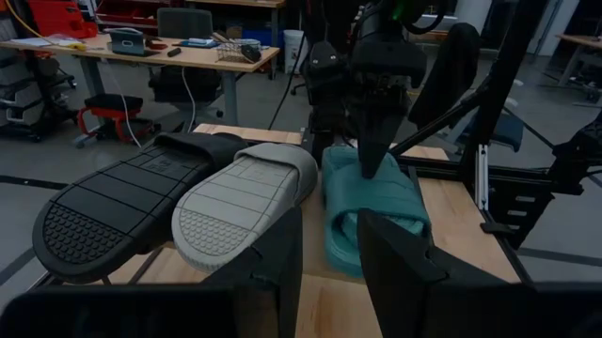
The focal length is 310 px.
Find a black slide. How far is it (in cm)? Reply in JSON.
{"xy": [103, 221], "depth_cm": 27.9}
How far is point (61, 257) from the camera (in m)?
0.25
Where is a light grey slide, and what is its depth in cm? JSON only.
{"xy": [229, 209], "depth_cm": 30.9}
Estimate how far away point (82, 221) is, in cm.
27.8
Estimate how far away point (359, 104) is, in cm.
30.2
